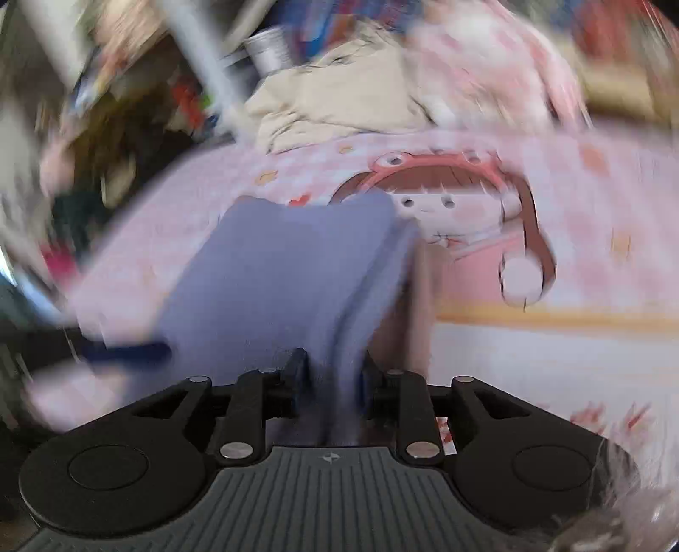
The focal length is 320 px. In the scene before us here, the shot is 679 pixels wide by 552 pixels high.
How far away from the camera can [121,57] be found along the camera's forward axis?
42.9 cm

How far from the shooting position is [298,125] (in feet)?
1.418

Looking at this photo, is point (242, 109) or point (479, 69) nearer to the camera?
point (479, 69)

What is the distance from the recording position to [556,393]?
13.0 cm

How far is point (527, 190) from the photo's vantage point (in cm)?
23.0

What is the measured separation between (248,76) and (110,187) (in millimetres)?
382

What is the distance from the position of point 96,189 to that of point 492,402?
31.19 inches

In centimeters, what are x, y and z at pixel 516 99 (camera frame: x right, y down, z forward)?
(21.3, -21.0, 27.0)

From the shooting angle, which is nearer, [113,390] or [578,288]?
[578,288]

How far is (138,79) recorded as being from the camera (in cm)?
63.3

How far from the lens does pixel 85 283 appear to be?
43.8cm

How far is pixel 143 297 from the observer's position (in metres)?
0.325

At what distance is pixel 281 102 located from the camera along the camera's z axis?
438mm

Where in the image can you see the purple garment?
(276,271)

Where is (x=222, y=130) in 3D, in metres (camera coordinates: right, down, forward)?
(-0.242, -0.344, 0.625)

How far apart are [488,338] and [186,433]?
0.539 feet

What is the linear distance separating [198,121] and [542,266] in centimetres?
69.5

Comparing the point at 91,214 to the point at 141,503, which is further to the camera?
the point at 91,214
